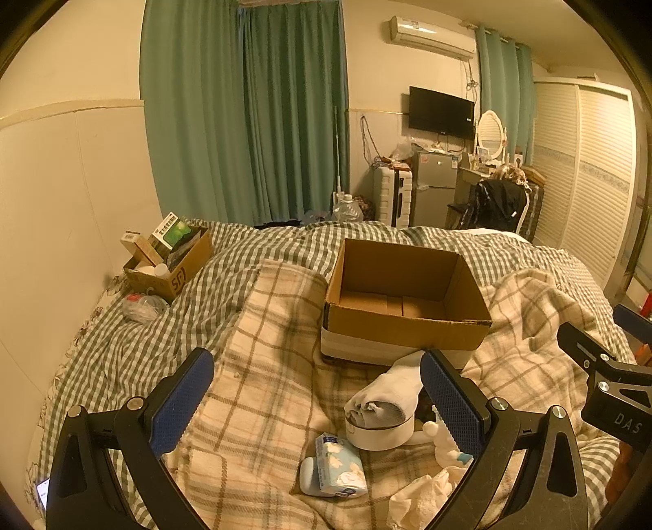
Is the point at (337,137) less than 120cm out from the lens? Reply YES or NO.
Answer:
NO.
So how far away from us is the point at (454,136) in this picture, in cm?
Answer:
192.8cm.
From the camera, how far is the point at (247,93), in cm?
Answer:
175.9cm.
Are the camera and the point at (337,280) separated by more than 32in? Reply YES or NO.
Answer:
NO.
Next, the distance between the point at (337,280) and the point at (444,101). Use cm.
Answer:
245.6cm.
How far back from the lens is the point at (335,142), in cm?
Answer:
214.0cm.
